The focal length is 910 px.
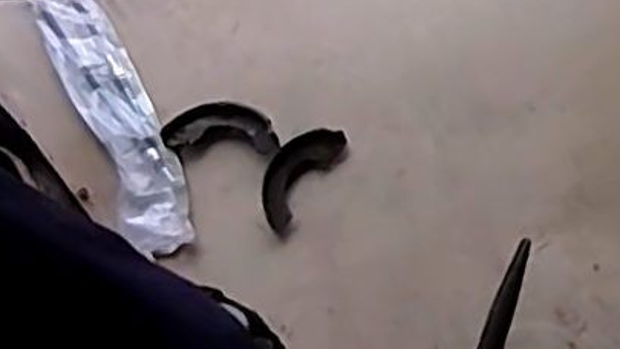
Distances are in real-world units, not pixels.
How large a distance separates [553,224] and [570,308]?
146 millimetres

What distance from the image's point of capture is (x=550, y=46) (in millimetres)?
1660

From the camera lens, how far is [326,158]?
1.624 metres

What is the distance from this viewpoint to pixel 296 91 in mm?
1693

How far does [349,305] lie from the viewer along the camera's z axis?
60.28 inches

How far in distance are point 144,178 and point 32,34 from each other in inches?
14.81

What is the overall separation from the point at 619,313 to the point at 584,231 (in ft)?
0.491

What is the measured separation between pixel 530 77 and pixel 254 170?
532 mm

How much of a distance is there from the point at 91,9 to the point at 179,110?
0.252 metres

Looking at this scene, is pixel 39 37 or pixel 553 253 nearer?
pixel 553 253

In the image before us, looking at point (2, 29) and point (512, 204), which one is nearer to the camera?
point (512, 204)

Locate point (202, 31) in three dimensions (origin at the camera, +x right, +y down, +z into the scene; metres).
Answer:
(-0.200, -0.271, 1.752)

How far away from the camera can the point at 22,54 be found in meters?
1.786

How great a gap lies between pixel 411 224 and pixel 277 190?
24.0 centimetres

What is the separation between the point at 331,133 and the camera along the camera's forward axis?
1.604m

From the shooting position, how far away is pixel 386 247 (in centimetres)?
156.0

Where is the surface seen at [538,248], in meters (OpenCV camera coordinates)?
(0.389, 0.128, 1.529)

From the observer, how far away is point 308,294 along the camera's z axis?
5.050 ft

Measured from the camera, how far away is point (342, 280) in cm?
154.7

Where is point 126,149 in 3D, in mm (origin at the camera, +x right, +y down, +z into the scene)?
(-318, -45, 1649)
